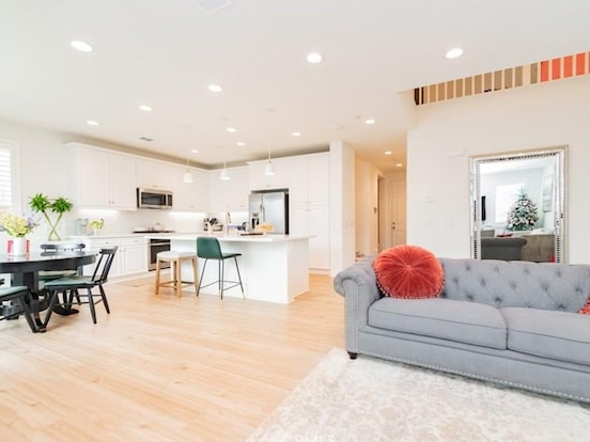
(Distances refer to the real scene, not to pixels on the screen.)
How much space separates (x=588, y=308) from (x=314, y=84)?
3.18 m

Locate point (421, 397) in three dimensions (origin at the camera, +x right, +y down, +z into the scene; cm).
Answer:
(80, 112, 173)

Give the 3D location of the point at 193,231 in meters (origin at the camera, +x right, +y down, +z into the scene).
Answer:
(-2.67, 0.27, 7.66)

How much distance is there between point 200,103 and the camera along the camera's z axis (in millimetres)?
3794

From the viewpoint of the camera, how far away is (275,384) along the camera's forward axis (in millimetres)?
1941

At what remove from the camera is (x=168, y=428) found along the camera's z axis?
1.57 metres

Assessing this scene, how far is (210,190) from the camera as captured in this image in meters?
7.83

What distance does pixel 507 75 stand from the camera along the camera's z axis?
3.86 m

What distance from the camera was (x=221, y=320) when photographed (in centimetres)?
322

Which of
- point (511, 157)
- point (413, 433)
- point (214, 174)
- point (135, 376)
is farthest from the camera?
point (214, 174)

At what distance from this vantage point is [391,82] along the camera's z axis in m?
3.16

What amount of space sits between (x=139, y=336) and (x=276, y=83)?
3023 mm

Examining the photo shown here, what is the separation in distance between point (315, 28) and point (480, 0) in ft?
3.93

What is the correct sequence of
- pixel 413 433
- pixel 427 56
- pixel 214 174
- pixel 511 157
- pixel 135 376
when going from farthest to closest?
1. pixel 214 174
2. pixel 511 157
3. pixel 427 56
4. pixel 135 376
5. pixel 413 433

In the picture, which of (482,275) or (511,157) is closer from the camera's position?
(482,275)

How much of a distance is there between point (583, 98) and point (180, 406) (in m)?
5.55

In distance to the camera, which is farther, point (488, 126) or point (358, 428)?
point (488, 126)

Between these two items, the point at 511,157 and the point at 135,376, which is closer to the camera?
the point at 135,376

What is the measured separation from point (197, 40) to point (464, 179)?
158 inches

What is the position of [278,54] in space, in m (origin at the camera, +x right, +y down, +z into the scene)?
(-0.14, -1.56, 2.66)

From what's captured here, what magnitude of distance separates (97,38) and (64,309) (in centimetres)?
309

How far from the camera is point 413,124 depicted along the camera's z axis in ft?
15.0

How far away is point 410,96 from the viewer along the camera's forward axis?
420 centimetres
